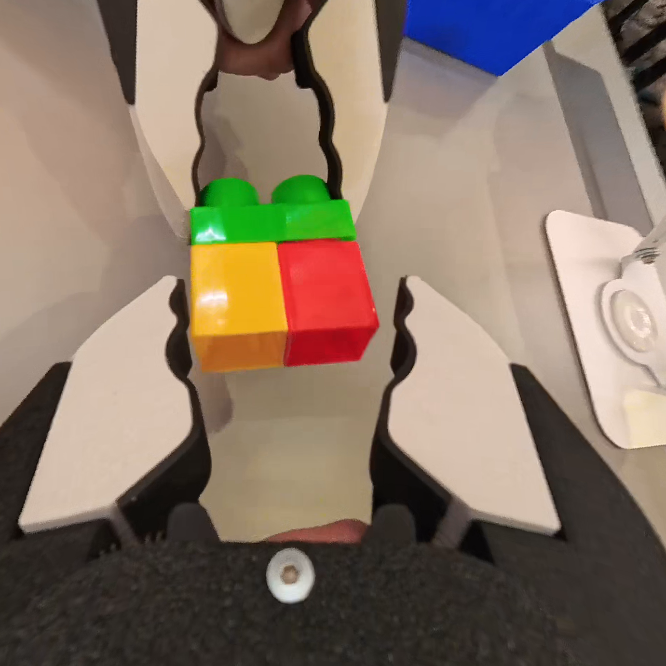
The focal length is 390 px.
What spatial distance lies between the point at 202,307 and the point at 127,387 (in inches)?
1.97

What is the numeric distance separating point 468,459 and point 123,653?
0.06 m

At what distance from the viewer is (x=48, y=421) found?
7.0 centimetres

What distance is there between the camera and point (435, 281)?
311mm

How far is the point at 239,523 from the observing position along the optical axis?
20.3 centimetres

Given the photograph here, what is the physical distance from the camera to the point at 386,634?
4.8 cm

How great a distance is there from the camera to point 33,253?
0.18m

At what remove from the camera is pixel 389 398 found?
0.271 ft

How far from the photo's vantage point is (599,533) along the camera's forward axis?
2.54 inches

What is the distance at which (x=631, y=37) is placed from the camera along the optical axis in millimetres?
2567

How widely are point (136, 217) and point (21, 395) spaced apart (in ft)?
0.36

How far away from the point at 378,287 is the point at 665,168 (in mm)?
2832

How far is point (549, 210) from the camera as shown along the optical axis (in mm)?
409

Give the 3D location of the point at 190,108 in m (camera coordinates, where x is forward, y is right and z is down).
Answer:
(0.131, -0.052, -0.082)

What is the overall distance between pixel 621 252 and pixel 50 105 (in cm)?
52.8

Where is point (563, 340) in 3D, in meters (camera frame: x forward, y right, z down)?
(0.366, 0.199, 0.004)

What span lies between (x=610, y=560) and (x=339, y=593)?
4.0 cm

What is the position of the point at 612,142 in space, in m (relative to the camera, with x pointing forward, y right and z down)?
(0.511, 0.347, -0.244)
